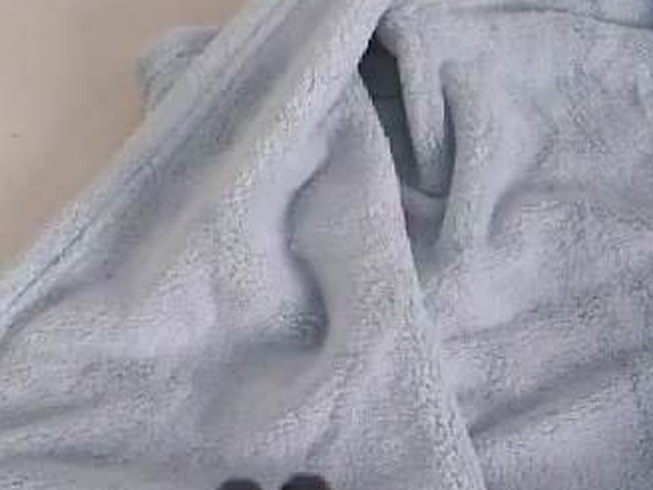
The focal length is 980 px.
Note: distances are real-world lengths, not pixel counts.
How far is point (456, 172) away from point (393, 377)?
0.092 meters

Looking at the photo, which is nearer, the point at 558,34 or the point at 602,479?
the point at 602,479

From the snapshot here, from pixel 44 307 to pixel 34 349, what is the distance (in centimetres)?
1.9

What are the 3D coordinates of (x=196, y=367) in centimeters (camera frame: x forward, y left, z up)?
(36.3, 4.9, -4.6)

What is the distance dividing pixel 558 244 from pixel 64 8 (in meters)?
0.251

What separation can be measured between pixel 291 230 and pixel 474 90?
0.313 ft

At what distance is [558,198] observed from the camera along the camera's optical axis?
39.4 cm

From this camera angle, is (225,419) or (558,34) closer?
(225,419)

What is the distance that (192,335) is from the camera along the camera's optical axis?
36.8 centimetres

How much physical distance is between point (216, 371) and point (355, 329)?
0.054 meters

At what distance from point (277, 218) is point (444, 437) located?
0.358 feet

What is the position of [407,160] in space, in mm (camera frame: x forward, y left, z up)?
(406, -33, 35)

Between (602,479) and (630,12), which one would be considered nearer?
(602,479)

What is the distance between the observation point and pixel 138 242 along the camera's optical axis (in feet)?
1.284

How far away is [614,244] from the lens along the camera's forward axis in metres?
0.384

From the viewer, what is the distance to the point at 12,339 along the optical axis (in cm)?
36.9

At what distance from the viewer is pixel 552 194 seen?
1.297 feet

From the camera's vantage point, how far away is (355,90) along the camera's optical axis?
1.322 ft

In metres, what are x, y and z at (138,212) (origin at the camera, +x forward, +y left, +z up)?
(0.399, 0.077, 0.013)

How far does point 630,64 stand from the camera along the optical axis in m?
0.420

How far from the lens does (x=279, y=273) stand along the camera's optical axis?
376 millimetres
